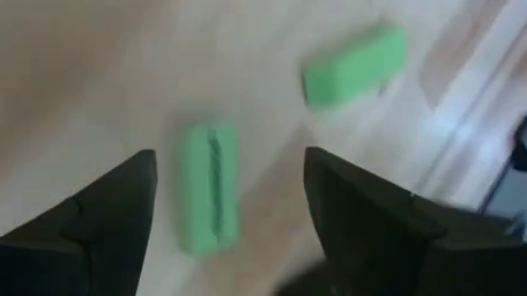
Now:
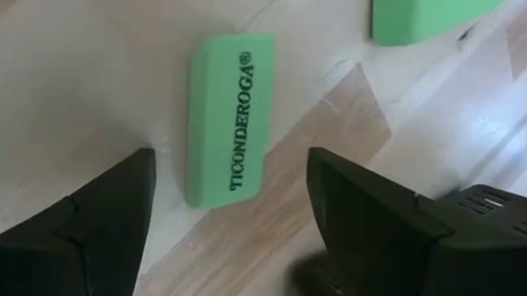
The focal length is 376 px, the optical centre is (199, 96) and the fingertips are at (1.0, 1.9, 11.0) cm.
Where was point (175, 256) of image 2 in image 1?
[177, 295]
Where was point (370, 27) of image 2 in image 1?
[305, 96]
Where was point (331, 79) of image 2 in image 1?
[283, 137]
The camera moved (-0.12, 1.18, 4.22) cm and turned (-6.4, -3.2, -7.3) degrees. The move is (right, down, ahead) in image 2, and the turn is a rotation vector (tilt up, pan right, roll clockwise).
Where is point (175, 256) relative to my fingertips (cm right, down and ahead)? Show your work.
Match in image 1: (177, 295)
Lens distortion: small
With the camera's turn undone = (177, 295) rotated by (6.4, 3.2, 7.3) degrees = (177, 241)
Parallax in y = 241 - 256 = -15 px
Pixels from centre = 241 - 96 = 145 px
Depth = (focal length * move down - pixels from centre * move ahead) / parallax = (376 * 1.18 - 145 * 4.22) / (-15) = (443.68 - 611.9) / (-15) = -168.22 / (-15) = 11.2 cm
Right of the camera = (x - centre x) * depth / focal length = (175 - 199) * 11.2 / 376 = -0.7 cm
Down from the camera = (y - centre y) * depth / focal length = (256 - 96) * 11.2 / 376 = 4.8 cm
Offset = (right, down, depth) - fingertips = (-0.7, 4.8, 11.2) - (1.0, 1.9, 11.0) = (-1.7, 2.9, 0.2) cm
Would the fingertips close on that exact spot? no
